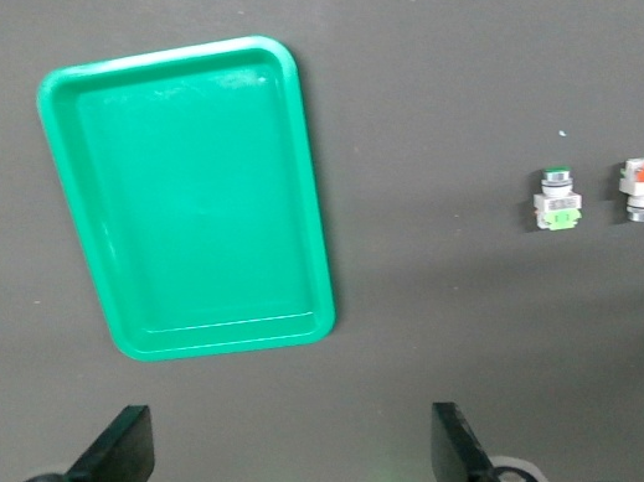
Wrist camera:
(1) Does the green tray at (x=180, y=144) appear on the left or right relative to the tool tip?
Solution: left
(2) In the gripper's own coordinates, how far up or down is the green tray at (x=180, y=144) from its approach axis?
Solution: up 14.9 cm
(3) Going 50 cm along the direction the fingers point: short of the green tray at (x=180, y=144) still? Yes or no?
Solution: no
